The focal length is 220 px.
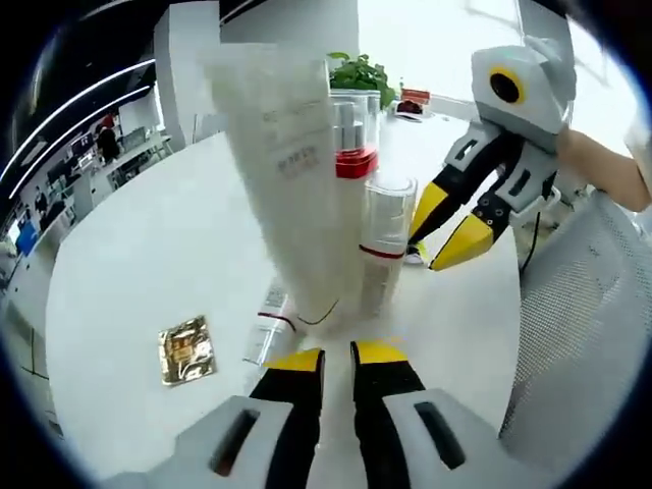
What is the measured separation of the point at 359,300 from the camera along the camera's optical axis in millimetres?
166

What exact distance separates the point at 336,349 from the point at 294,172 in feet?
0.455

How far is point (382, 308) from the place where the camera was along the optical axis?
0.169 m

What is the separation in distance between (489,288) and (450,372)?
0.109 m

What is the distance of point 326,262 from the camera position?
0.387ft

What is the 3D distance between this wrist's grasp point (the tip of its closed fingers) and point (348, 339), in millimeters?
51

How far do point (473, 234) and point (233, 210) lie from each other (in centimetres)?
31.6

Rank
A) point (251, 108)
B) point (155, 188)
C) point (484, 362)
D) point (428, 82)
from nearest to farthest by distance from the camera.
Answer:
1. point (251, 108)
2. point (484, 362)
3. point (155, 188)
4. point (428, 82)

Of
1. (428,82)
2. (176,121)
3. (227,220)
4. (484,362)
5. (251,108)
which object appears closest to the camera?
(251,108)

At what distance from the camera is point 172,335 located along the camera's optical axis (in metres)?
0.157

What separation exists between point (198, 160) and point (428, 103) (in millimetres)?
1445

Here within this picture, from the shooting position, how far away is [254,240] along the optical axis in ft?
0.843

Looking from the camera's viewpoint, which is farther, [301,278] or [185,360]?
[185,360]

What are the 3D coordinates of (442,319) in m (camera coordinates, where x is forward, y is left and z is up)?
(0.169, -0.102, -0.069)

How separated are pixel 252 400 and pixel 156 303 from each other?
8.68 inches

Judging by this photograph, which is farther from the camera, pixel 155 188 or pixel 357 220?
pixel 155 188

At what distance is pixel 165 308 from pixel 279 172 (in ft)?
0.728

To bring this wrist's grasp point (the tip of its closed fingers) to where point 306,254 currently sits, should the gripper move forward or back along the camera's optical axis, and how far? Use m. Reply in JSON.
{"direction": "back", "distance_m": 0.023}

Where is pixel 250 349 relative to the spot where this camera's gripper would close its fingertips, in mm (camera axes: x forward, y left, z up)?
(13, 57, -28)

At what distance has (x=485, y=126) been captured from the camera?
122 mm

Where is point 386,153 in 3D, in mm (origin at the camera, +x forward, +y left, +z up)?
(481, -135, 220)

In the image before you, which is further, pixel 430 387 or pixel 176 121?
pixel 176 121

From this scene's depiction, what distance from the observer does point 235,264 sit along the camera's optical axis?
228mm

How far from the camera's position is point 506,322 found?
0.153 m

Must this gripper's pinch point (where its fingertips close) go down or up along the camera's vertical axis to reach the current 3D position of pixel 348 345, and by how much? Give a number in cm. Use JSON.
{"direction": "down", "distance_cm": 3.2}

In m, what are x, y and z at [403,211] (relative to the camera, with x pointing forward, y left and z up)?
(0.106, -0.038, 0.017)

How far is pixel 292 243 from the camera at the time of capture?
92 mm
